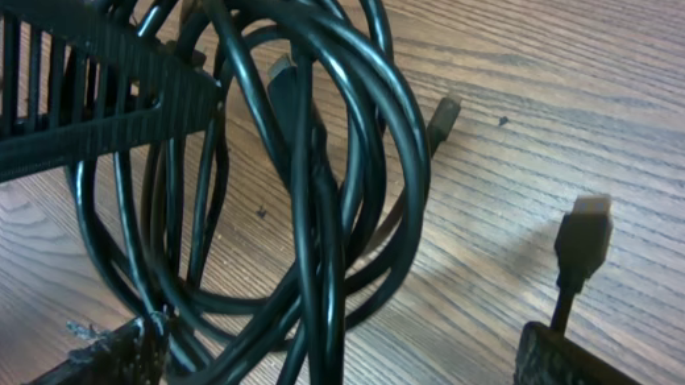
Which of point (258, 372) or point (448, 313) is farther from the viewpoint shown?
point (258, 372)

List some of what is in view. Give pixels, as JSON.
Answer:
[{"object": "dark plug", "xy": [584, 232]}]

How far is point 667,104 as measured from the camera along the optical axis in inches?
9.15

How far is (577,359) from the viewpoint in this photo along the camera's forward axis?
0.074m

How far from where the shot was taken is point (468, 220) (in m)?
0.260

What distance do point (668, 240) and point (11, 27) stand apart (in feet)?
0.934

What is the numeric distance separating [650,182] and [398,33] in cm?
18.0

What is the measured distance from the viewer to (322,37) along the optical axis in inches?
4.26

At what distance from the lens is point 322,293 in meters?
0.106

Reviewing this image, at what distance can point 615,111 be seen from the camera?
24.1 centimetres

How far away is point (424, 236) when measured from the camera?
0.877ft

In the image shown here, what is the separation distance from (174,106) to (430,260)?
188 mm

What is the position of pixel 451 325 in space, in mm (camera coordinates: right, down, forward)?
(65, 78, 253)

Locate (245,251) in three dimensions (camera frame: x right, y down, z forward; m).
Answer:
(-0.070, 0.042, 0.310)

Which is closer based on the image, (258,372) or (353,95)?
(353,95)

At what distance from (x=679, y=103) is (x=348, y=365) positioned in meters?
0.244

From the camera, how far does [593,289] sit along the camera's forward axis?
230 mm

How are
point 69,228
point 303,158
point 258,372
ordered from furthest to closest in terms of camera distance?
point 69,228, point 258,372, point 303,158
